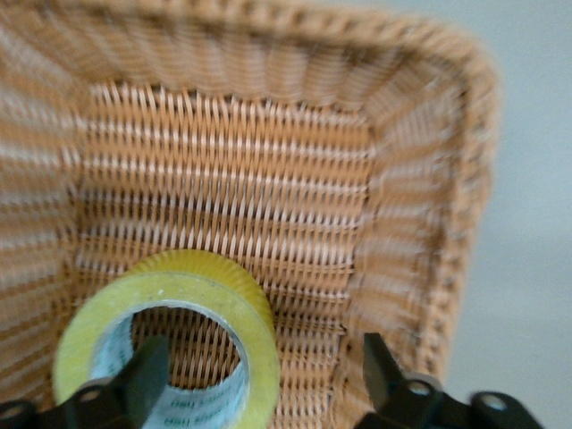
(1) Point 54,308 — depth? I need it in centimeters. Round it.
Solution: 21
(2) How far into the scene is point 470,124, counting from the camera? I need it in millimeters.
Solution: 151
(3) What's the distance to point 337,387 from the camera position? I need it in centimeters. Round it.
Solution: 23
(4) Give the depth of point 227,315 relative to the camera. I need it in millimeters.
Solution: 161
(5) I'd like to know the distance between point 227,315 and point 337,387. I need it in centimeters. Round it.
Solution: 11
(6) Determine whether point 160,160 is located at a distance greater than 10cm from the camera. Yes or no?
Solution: Yes.
